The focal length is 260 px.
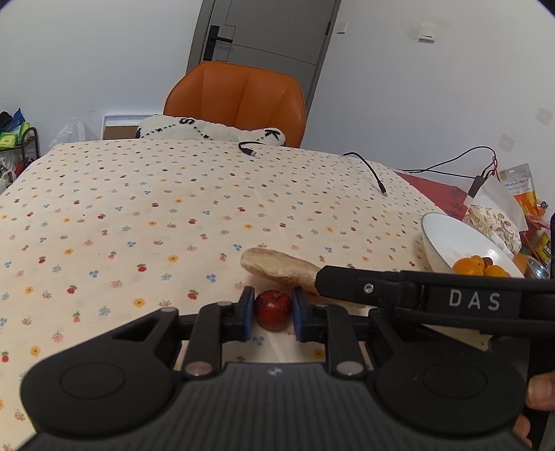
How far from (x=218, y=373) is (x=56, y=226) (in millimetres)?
220

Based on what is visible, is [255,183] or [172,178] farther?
[255,183]

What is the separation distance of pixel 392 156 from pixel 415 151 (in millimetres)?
138

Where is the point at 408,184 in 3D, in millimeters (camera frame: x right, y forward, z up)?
(298, 515, 107)

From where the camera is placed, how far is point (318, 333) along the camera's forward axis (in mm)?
99

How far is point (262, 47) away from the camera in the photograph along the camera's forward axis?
1.328 m

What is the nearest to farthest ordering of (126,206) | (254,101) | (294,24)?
(126,206), (254,101), (294,24)

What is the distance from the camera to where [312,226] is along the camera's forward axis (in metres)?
0.270

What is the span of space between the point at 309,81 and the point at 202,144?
60.30 inches

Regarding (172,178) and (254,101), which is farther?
(254,101)

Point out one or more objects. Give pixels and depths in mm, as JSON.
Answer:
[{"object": "white bowl", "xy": [451, 239], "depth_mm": 302}, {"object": "orange chair", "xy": [239, 100], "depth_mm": 817}, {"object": "small dark red fruit", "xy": [273, 308], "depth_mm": 139}, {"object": "pale pinkish peeled fruit segment", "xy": [281, 267], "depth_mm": 157}]

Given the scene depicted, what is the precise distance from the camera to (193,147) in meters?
0.392

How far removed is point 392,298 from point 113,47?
1.724 metres

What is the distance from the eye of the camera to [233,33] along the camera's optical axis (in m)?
1.213

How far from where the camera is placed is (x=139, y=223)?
209 mm

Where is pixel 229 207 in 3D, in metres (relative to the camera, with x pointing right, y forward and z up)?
(-0.047, 0.265, 0.025)

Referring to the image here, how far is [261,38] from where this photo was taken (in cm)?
129.0

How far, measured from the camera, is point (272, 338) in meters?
0.152
